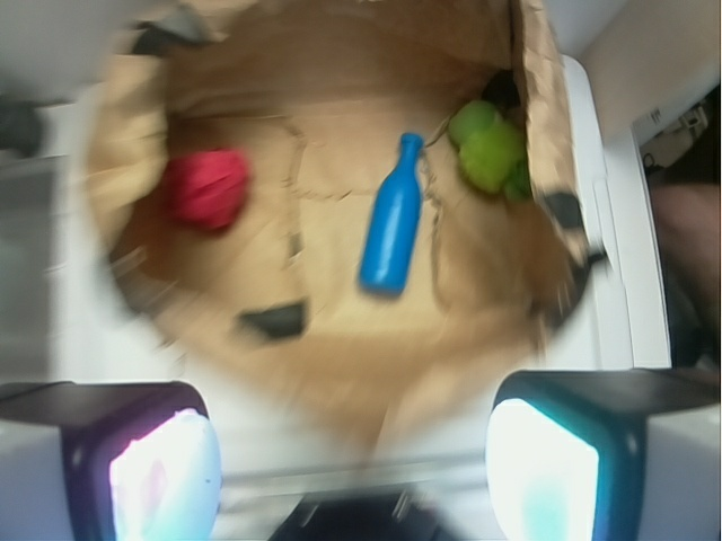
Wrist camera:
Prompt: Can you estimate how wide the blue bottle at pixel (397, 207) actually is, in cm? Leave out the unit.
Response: 3.1

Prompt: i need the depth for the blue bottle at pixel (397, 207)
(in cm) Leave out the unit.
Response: 24.0

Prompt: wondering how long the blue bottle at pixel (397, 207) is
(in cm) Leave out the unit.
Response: 11.2

